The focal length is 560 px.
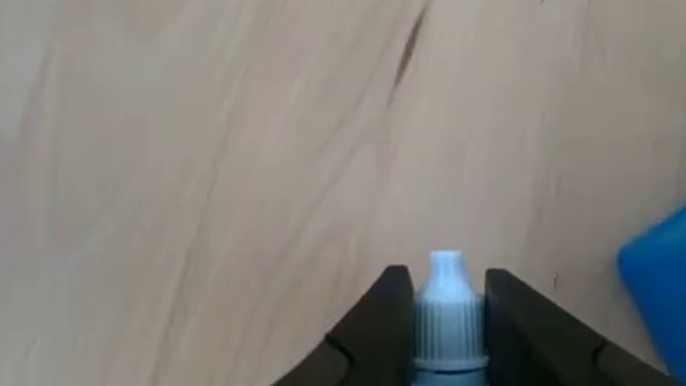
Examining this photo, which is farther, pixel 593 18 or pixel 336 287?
pixel 593 18

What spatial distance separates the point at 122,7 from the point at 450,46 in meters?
0.091

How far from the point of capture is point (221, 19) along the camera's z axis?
6.25 inches

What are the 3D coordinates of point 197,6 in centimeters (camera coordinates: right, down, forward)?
(-3.9, -5.1, 15.8)

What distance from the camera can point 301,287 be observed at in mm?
155

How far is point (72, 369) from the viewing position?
145 mm

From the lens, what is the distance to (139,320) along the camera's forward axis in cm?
14.8

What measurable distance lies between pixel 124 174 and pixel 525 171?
11.3cm

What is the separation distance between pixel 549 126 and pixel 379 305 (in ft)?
0.360

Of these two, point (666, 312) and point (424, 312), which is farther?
point (666, 312)

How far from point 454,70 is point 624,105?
2.32 inches

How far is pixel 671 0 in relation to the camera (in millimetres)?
182

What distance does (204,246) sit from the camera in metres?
0.152

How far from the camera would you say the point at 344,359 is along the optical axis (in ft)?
0.227

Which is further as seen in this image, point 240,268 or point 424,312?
point 240,268

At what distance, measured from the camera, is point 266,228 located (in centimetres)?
15.5

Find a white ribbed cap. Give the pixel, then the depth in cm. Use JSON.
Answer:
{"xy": [443, 306], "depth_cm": 9.3}

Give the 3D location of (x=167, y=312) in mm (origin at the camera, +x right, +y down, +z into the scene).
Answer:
(-45, 31, 149)
